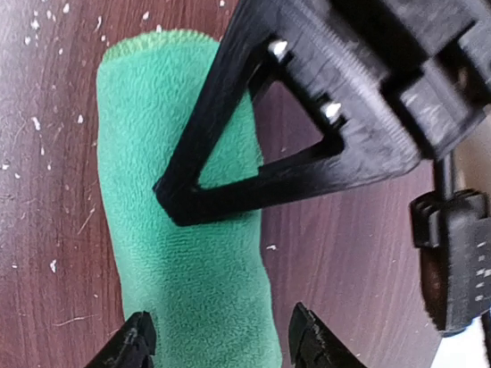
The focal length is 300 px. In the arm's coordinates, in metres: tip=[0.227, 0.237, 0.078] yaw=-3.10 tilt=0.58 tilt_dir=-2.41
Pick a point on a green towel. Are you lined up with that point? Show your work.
Green towel: at (199, 279)
Where the gripper would land: (210, 314)
Gap right in the image ≈ -0.002 m
Gap up in the image ≈ 0.014 m
Image right, in the arm's axes = (cos(yaw), sin(yaw)) = (cos(-3.10), sin(-3.10)) = (-0.999, -0.042)
Image up, in the arm's axes = (-sin(yaw), cos(yaw)) = (0.042, -0.999)
Move = gap right × image right + gap up × image up = -0.002 × (-0.999, -0.042) + 0.014 × (0.042, -0.999) = (0.003, -0.014) m
Goal = tip + move = (0.227, 0.237) + (0.003, -0.014) = (0.230, 0.223) m
Length of the move = √(0.003² + (-0.014)²) = 0.014 m
Lined up (within 0.02 m)? 0.014 < 0.02, so yes
